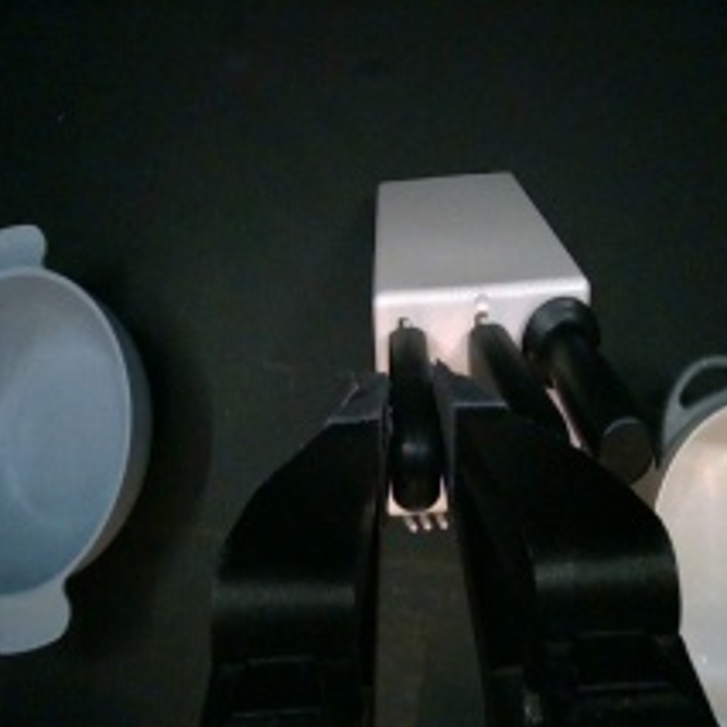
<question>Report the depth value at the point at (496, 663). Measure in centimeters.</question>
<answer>10.3 centimeters</answer>
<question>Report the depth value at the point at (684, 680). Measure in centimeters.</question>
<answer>6.7 centimeters</answer>
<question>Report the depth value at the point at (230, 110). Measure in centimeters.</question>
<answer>32.9 centimeters</answer>
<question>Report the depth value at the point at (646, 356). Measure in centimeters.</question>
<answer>29.1 centimeters</answer>
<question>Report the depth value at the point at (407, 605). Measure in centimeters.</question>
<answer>30.4 centimeters</answer>
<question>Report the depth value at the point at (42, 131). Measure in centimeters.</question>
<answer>34.2 centimeters</answer>
